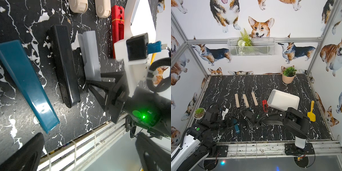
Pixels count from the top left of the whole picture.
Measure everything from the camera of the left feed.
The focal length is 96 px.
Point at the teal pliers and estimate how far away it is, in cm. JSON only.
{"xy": [26, 84], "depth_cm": 12.5}
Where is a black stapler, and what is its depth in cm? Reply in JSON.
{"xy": [64, 67], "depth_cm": 16.2}
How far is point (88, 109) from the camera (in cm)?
25.8
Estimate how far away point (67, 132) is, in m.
0.219
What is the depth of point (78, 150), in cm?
24.9
